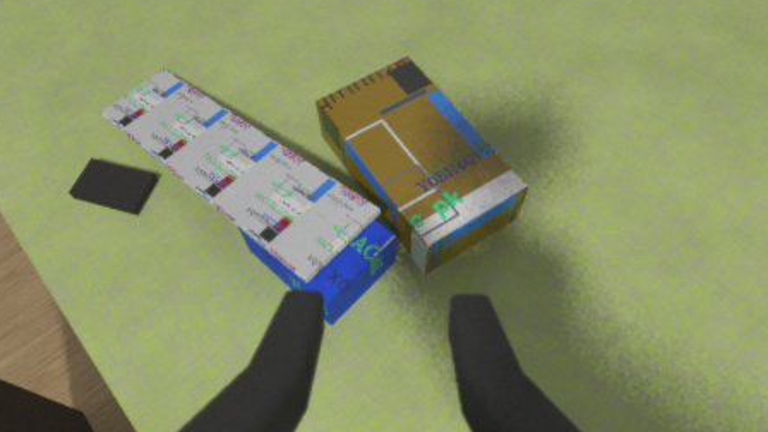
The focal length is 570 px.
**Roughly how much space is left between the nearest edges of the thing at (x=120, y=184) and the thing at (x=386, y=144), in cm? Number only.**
12

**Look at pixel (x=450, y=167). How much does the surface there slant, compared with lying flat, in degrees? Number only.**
0

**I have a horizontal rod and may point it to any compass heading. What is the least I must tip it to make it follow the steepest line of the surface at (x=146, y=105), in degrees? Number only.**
12

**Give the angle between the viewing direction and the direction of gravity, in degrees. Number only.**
30

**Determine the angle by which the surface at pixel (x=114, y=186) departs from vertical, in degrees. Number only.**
90

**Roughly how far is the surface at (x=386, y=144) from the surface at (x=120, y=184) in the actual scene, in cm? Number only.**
19

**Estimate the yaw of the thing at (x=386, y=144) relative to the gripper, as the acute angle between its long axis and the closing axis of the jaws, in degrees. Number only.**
56

